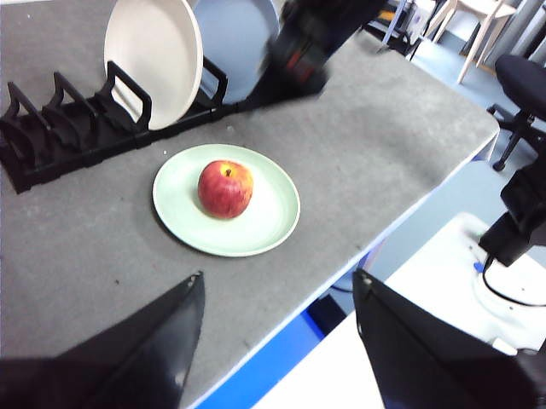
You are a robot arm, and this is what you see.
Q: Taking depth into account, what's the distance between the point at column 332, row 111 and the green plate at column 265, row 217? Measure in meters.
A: About 0.332 m apart.
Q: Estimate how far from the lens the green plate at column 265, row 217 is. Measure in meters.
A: About 0.542 m.
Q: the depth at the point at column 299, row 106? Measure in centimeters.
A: About 75.2 cm from the camera.
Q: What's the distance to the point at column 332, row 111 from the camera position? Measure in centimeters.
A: 77.1 cm, roughly.
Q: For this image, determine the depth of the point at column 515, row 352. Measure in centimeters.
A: Close to 50.3 cm.
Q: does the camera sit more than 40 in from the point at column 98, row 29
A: No
